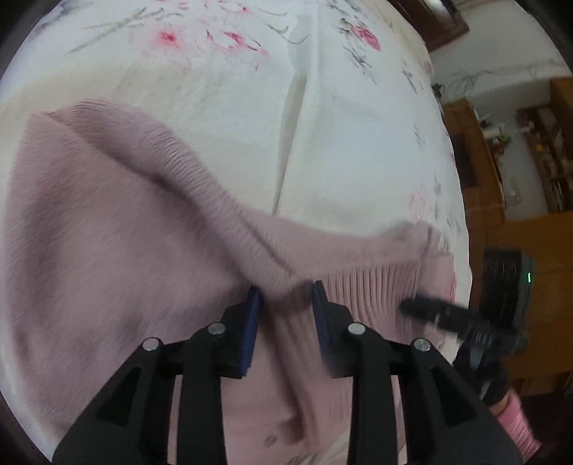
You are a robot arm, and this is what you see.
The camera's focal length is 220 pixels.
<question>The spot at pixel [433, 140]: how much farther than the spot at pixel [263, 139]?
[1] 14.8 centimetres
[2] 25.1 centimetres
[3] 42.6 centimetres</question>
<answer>[2] 25.1 centimetres</answer>
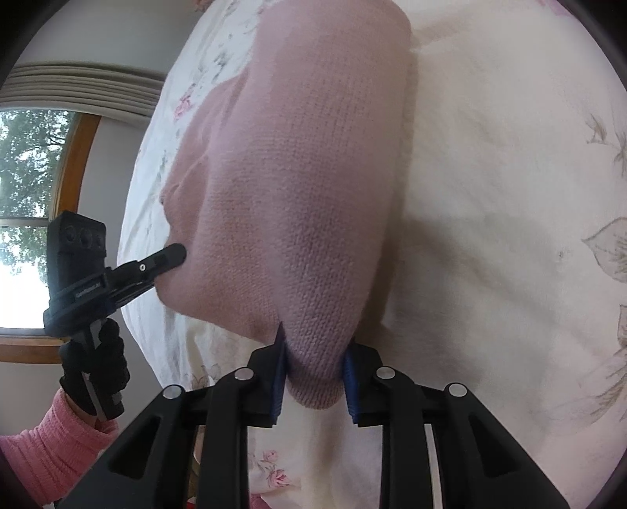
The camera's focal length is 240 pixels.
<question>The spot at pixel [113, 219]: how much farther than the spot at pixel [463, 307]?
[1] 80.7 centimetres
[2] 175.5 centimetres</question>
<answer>[1] 80.7 centimetres</answer>
